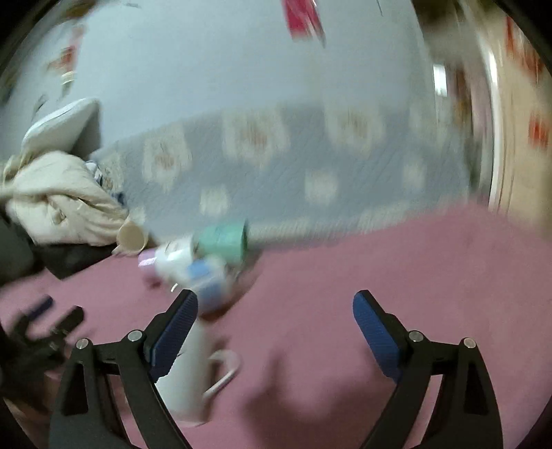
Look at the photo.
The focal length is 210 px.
Distance of the surface at (355, 78) from the lens? Answer: about 541 millimetres
Depth reading at the surface at (306, 264)? Answer: about 389 millimetres
Depth of the surface at (211, 300) from the viewer? Answer: about 274 millimetres
Between the surface at (132, 205) and the surface at (128, 315), which is at greater depth? Answer: the surface at (132, 205)
I'm trying to tell which is farther from the camera, the surface at (296, 201) or the surface at (439, 338). Answer: the surface at (296, 201)
